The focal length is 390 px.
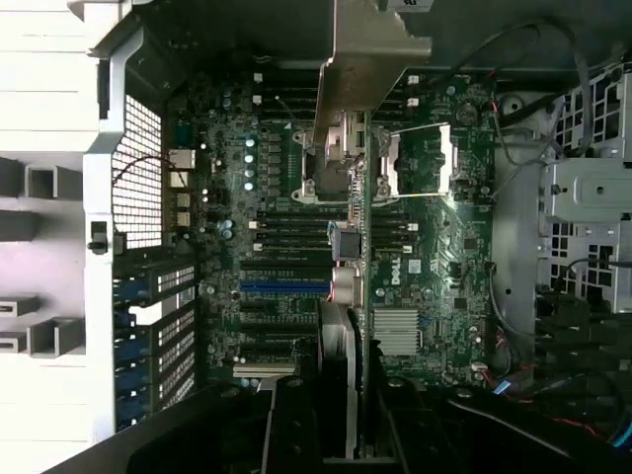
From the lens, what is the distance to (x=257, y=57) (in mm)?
351

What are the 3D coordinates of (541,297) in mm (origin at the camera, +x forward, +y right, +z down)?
(328, 193, 48)

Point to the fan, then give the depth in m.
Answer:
(336,336), 0.127 m

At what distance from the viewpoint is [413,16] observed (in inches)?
10.93

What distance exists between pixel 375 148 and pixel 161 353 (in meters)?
0.259

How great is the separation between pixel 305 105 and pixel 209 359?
0.267 metres

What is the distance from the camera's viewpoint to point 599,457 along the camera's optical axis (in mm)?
75

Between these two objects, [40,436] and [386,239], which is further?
[40,436]

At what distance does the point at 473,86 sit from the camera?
0.373 m

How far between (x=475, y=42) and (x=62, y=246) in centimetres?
43.4

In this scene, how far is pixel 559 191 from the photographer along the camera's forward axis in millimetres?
295

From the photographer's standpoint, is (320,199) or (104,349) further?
(320,199)

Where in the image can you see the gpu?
[359,246]

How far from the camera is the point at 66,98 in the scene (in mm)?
396

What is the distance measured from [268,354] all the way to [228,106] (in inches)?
9.58

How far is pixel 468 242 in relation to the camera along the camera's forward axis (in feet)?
1.237

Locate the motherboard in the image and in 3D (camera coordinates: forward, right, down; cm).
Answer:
(434, 246), at (37.8, 11.7, 0.4)

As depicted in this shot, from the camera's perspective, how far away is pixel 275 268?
377 millimetres

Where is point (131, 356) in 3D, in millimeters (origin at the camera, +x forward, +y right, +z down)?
(265, -126, 79)

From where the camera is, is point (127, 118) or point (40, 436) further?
point (40, 436)
